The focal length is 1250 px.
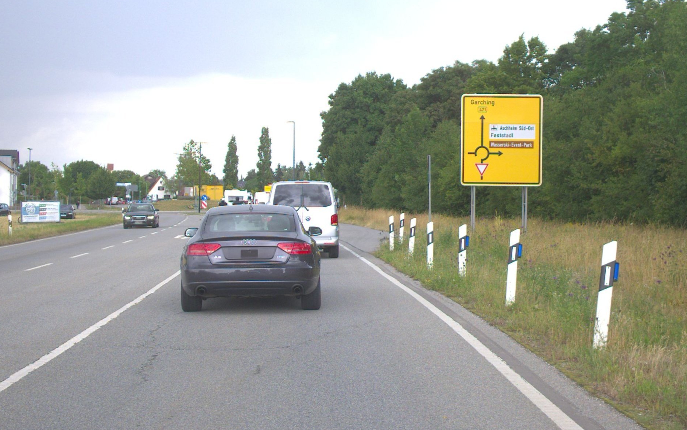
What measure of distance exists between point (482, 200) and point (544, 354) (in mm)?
59614

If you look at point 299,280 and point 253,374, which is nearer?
point 253,374

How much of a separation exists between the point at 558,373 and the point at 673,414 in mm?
2103

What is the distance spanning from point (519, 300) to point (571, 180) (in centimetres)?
3558

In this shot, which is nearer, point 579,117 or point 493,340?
point 493,340

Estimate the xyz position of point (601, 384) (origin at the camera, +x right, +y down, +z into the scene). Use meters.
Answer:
(2.04, 1.33, 9.86)

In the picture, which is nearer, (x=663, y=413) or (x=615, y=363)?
(x=663, y=413)

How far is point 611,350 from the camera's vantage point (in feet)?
37.5

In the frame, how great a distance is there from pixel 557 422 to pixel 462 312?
7756mm

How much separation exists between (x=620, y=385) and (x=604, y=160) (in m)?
41.7

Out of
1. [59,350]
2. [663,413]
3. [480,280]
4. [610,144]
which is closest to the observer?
[663,413]

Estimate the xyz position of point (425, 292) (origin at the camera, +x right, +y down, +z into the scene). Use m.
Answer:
(1.29, 1.21, 19.63)

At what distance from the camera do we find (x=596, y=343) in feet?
40.4

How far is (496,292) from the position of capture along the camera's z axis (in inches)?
758

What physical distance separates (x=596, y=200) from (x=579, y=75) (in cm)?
3052

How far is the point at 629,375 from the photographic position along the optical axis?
10.3 metres

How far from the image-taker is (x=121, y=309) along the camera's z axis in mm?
16848

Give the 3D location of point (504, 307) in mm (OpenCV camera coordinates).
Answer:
(2075, 1189, 16114)

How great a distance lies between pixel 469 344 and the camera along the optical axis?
501 inches

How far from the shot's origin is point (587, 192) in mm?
50709

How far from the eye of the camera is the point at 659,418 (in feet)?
28.4

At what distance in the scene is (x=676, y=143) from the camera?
4242 centimetres

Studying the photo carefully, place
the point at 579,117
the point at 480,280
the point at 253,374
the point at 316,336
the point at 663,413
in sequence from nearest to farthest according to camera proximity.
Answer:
the point at 663,413, the point at 253,374, the point at 316,336, the point at 480,280, the point at 579,117
